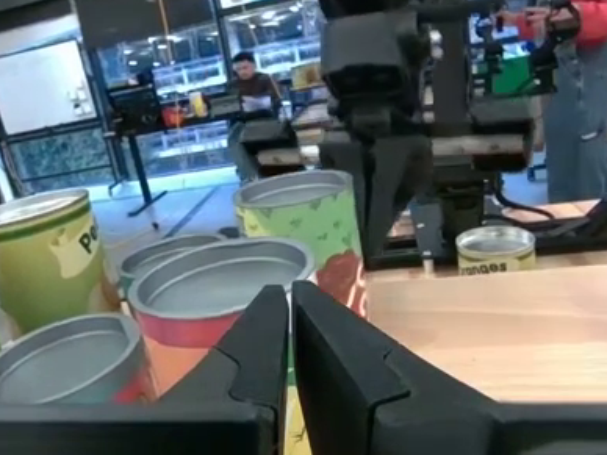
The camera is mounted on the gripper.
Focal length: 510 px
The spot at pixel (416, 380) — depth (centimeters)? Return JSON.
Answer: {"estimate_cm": 6.6}
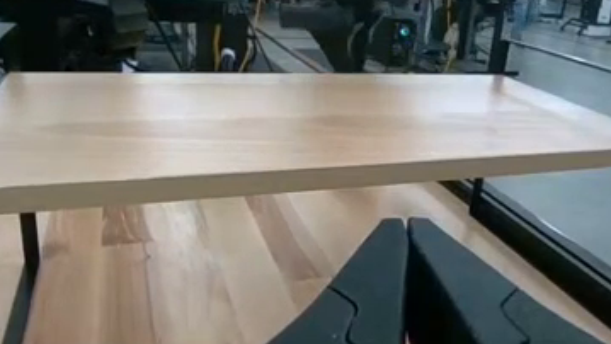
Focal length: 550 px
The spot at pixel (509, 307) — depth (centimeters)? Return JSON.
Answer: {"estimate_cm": 6.7}
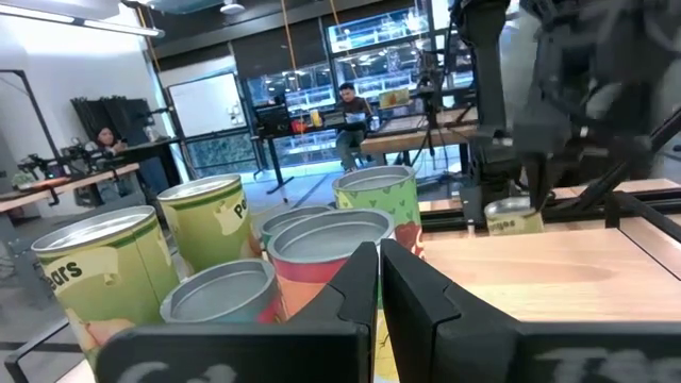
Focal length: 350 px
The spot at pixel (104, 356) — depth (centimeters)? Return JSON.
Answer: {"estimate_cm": 3.6}
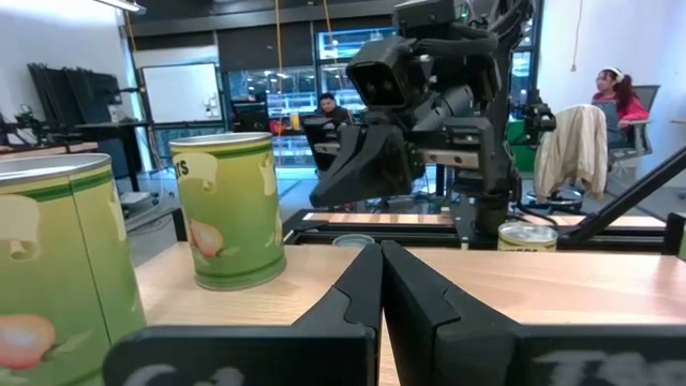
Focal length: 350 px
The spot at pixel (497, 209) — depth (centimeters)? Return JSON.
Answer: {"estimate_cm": 59.3}
